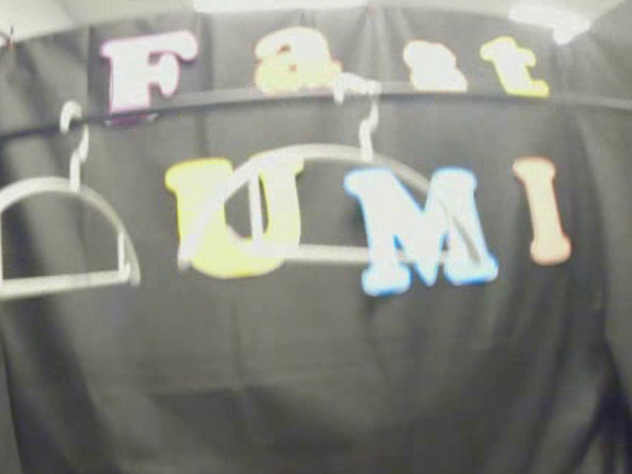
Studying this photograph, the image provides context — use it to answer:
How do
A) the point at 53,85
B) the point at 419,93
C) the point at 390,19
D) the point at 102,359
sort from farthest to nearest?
the point at 390,19, the point at 53,85, the point at 102,359, the point at 419,93

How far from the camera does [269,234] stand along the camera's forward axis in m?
1.061

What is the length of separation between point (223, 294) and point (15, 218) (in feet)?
1.788

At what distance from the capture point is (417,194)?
3.670ft

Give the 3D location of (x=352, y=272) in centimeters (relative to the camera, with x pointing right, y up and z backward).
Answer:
(8.3, -8.9, -103.7)

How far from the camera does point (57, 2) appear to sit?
2145mm

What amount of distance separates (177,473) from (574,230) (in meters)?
1.250

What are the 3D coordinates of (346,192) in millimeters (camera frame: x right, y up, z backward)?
(75, 120, -1104)

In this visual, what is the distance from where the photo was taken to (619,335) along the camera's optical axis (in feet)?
3.597

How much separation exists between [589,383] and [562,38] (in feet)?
4.051

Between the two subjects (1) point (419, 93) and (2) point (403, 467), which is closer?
(1) point (419, 93)

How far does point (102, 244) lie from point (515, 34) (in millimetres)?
1454

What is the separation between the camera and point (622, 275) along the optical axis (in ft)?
3.644

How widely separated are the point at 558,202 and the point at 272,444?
1.031 meters

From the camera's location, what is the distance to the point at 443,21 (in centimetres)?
129.2

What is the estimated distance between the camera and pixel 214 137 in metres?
1.103

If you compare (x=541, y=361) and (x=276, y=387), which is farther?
(x=541, y=361)

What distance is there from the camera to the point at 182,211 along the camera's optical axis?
1042mm

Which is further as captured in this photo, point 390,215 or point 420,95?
point 390,215

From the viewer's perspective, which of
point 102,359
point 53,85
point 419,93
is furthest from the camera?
point 53,85

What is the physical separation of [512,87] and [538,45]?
27.5 centimetres

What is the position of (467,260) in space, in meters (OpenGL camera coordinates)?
(0.368, -0.059, -1.080)

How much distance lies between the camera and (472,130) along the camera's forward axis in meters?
1.194
